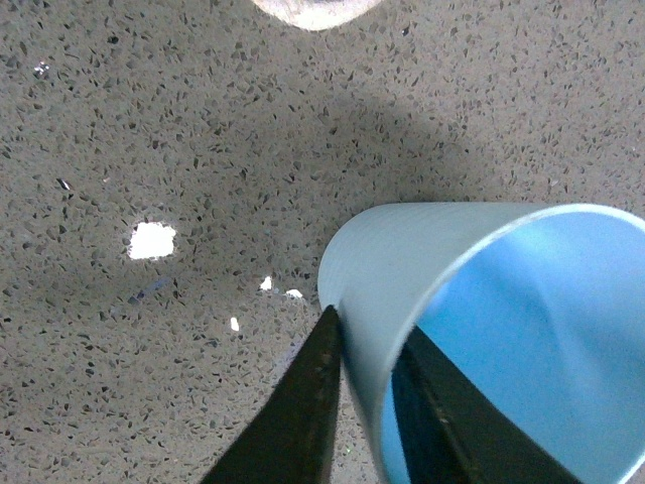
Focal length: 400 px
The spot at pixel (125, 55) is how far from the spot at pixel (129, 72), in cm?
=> 0.5 centimeters.
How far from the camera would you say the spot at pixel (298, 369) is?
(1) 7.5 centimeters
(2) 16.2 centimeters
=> 1
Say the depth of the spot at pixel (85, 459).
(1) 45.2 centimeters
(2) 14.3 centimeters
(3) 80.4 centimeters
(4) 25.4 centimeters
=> 2
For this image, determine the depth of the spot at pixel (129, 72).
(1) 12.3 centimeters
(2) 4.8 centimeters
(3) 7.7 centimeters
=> 1
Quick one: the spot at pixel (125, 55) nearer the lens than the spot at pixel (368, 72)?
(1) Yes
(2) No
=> 1
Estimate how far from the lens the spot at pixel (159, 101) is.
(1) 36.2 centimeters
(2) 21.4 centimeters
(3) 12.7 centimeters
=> 3
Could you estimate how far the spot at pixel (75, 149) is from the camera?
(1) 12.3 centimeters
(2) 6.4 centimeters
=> 1
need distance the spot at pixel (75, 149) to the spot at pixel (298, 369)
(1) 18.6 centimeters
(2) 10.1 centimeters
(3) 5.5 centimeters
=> 2
